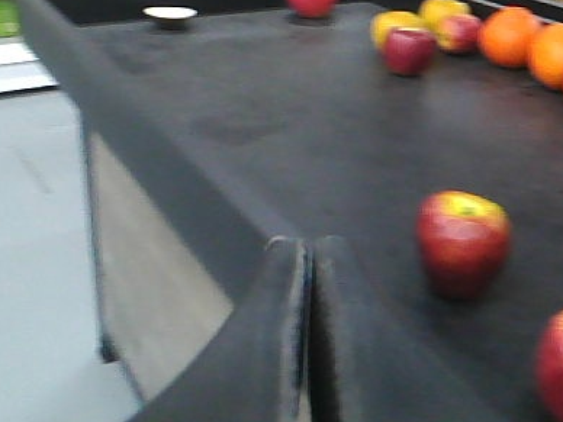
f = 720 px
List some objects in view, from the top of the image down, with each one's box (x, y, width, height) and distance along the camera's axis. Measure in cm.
orange fruit: [477, 6, 64, 62], 112.7 cm
yellow fruit: [370, 10, 54, 39], 116.5 cm
red apple: [435, 15, 47, 40], 118.8 cm
red apple: [382, 28, 55, 49], 107.2 cm
red apple: [416, 190, 95, 110], 54.8 cm

